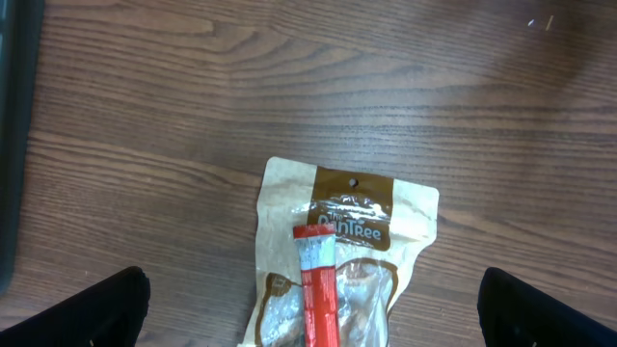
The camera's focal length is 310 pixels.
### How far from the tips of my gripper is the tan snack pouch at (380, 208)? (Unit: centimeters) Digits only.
18.2

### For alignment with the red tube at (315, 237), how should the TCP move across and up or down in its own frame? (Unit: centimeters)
0.5 to the right; 8.3 down

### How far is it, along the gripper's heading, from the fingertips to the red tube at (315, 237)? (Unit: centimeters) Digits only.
13.2

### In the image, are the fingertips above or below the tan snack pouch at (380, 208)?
below

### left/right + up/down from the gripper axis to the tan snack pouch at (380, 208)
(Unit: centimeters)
6.0 to the right; 7.1 down

